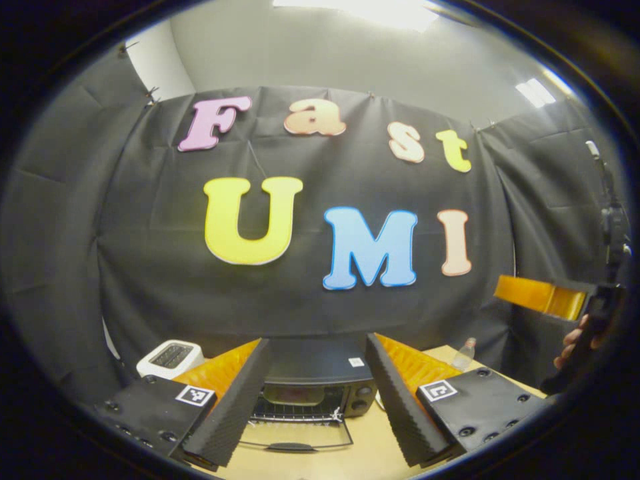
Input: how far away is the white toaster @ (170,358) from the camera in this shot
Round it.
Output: around 0.38 m
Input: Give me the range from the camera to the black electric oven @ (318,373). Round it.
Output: around 0.38 m
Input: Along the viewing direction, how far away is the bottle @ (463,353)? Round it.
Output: around 0.42 m
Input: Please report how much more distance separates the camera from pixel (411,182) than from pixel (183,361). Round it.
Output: around 0.39 m
